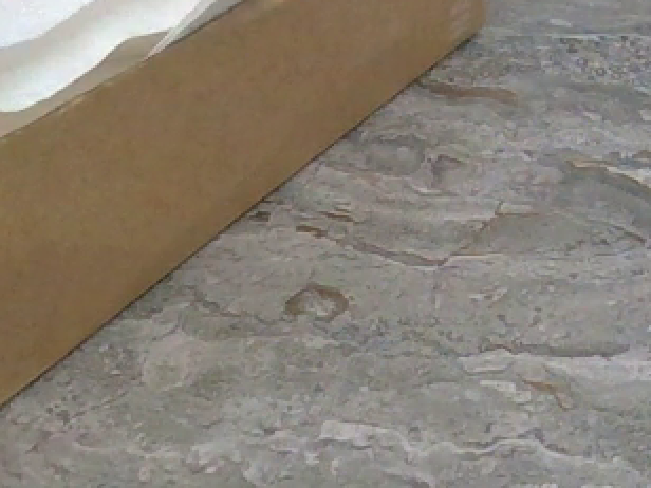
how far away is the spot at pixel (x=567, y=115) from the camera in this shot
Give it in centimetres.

24.1 cm

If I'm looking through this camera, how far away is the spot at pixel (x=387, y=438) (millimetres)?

171 mm

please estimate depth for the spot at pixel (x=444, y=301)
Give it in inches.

7.7 in

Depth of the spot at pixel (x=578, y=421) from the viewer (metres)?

0.170 m

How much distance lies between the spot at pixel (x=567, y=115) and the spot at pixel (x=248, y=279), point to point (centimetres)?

10.7 cm

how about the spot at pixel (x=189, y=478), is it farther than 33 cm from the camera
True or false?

false

